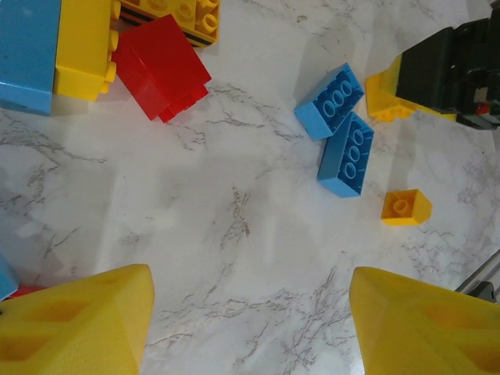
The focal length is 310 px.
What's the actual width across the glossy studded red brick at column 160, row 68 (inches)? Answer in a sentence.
The width across the glossy studded red brick at column 160, row 68 works out to 1.6 inches.

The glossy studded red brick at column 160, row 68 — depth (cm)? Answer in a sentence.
The estimated depth of the glossy studded red brick at column 160, row 68 from the camera is 15.0 centimeters.

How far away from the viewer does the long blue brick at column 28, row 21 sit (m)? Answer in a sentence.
From the lens, the long blue brick at column 28, row 21 is about 0.121 meters away.

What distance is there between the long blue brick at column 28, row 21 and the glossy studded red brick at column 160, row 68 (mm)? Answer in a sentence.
Taking depth into account, the long blue brick at column 28, row 21 and the glossy studded red brick at column 160, row 68 are 54 millimeters apart.

